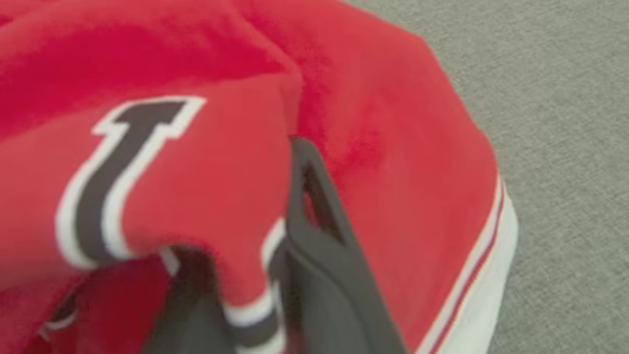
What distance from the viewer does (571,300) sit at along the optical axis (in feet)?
0.710

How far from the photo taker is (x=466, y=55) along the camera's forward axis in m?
0.313

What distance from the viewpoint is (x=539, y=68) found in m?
0.309

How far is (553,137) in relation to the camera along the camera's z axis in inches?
10.75

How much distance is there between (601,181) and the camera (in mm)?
255

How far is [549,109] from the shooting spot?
28.6cm

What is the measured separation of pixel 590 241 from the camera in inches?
9.23

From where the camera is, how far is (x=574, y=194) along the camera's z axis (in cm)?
25.0
